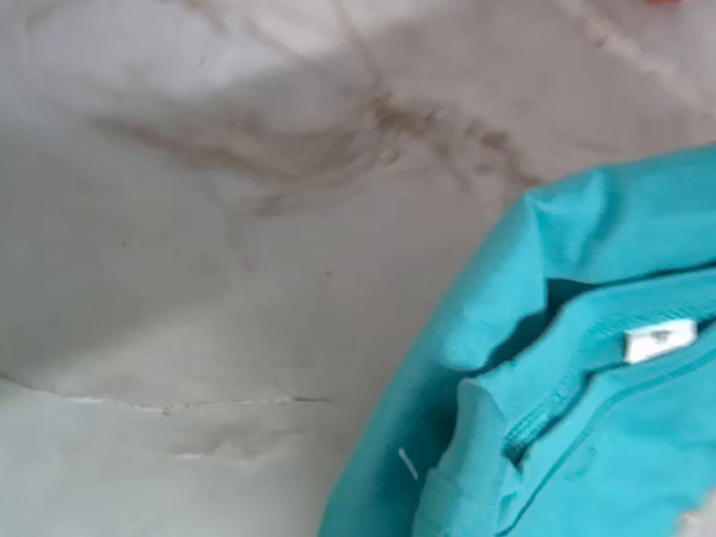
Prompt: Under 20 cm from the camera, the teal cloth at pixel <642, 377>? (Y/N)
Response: Y

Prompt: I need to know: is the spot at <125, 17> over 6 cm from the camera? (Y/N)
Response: Y

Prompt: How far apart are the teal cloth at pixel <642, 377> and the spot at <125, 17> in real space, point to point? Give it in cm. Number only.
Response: 16.2

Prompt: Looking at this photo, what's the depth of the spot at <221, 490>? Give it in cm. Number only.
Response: 14.7

